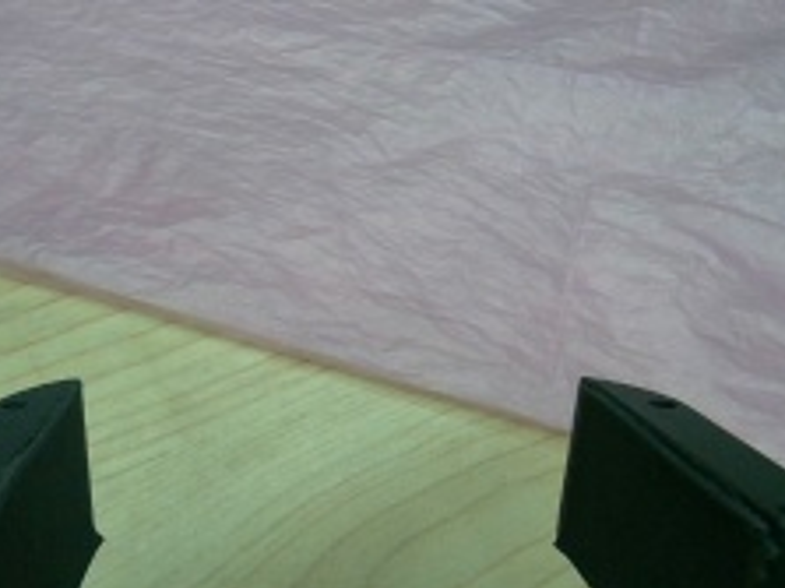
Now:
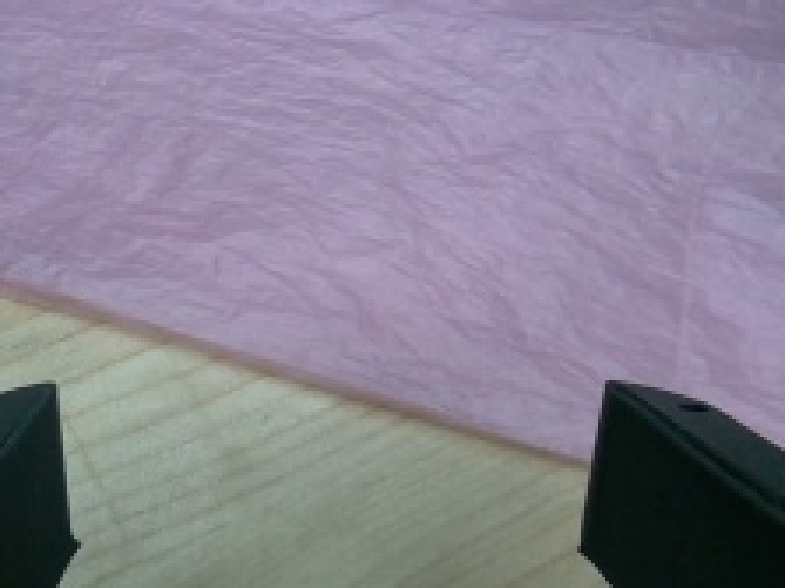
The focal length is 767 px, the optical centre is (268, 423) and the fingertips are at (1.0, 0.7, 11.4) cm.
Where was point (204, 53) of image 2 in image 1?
[171, 77]
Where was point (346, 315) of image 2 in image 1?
[278, 286]
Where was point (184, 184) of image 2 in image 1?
[148, 182]
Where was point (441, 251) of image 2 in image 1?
[363, 236]
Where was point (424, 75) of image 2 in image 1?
[357, 94]
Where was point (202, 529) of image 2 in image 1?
[146, 457]
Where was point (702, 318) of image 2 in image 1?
[581, 291]
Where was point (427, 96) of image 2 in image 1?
[359, 112]
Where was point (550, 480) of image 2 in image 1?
[445, 419]
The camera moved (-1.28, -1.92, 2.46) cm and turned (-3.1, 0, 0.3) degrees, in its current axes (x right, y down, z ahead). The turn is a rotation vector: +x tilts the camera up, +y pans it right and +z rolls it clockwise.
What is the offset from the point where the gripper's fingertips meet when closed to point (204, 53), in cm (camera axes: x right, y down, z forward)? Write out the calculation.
Same point in image 1: (171, 77)
Lens distortion: small
Without the rotation = (171, 77) rotated by (3.1, 0, -0.3) degrees = (166, 26)
Parallax in x = 166 − 204 = -38 px
Pixels from centre = 166 − 268 = -102 px
Depth = (focal length × move right − pixels from centre × move ahead) / parallax = (767 × (-1.28) − (-102) × 2.46) / (-38) = (-981.76 − (-250.92)) / (-38) = -730.84 / (-38) = 19.2 cm
Right of the camera = (x − centre x) × depth / focal length = (204 − 268) × 19.2 / 767 = -1.6 cm
Down from the camera = (y − centre y) × depth / focal length = (53 − 423) × 19.2 / 767 = -9.3 cm
Offset = (right, down, depth) − fingertips = (-1.6, -9.3, 19.2) − (1.0, 0.7, 11.4) = (-2.6, -10.0, 7.8) cm
Would closing now pinch that exact spot? no
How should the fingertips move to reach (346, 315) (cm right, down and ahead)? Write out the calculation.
Same point in image 1: (278, 286)
Lens distortion: small
Without the rotation = (278, 286) rotated by (3.1, 0, -0.3) degrees = (277, 243)
Parallax in y = 243 − 315 = -72 px
Pixels from centre = 243 − 423 = -180 px
Depth = (focal length × move down − pixels from centre × move ahead) / parallax = (767 × (-1.92) − (-180) × 2.46) / (-72) = (-1472.64 − (-442.8)) / (-72) = -1029.84 / (-72) = 14.3 cm
Right of the camera = (x − centre x) × depth / focal length = (346 − 268) × 14.3 / 767 = 1.5 cm
Down from the camera = (y − centre y) × depth / focal length = (315 − 423) × 14.3 / 767 = -2.0 cm
Offset = (right, down, depth) − fingertips = (1.5, -2.0, 14.3) − (1.0, 0.7, 11.4) = (0.5, -2.7, 2.9) cm
Would closing now pinch that exact spot? no
